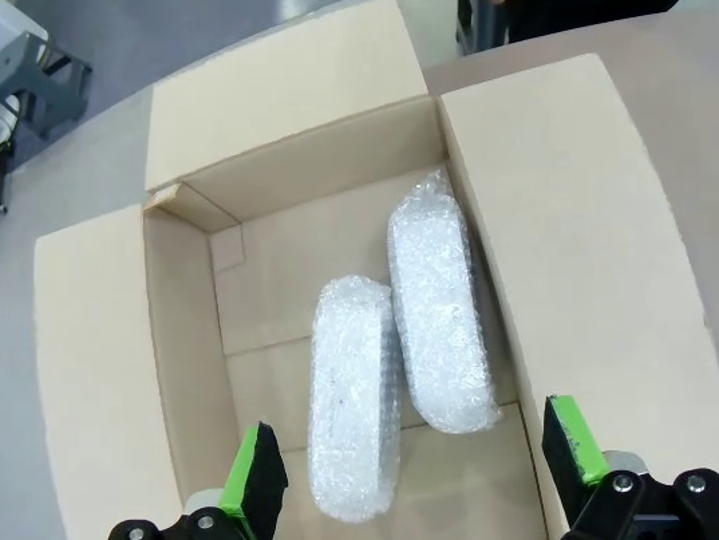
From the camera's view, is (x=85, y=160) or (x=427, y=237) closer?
(x=427, y=237)

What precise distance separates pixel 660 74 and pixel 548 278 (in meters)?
0.29

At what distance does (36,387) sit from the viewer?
155.2cm

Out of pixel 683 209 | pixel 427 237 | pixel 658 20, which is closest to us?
pixel 427 237

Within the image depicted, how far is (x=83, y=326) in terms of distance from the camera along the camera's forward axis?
0.35 metres

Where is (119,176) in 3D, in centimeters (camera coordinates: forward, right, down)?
(167.3, -91.5, -36.0)

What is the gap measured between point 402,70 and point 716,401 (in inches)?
12.23

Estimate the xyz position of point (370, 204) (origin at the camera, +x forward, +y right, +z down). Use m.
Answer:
(0.428, 0.009, -0.058)

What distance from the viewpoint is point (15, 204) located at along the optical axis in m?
1.82

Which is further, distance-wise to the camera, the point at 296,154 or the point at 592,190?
the point at 296,154

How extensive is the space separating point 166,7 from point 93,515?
2.18 metres

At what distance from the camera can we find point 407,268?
0.33 m

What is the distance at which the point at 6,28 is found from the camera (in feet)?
5.43

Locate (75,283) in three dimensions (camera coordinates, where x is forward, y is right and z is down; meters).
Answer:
(0.359, -0.239, 0.010)

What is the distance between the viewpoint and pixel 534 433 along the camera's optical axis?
0.976ft

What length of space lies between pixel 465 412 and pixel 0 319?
2140 mm

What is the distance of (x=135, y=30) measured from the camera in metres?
1.88

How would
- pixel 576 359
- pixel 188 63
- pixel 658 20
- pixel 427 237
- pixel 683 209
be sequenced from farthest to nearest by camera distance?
pixel 188 63
pixel 658 20
pixel 683 209
pixel 427 237
pixel 576 359

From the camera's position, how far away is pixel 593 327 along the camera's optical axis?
10.33 inches

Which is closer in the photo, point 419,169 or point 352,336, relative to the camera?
point 352,336

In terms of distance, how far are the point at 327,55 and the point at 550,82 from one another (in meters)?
0.17

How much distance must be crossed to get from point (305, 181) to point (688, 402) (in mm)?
337

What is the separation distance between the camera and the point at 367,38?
352 mm
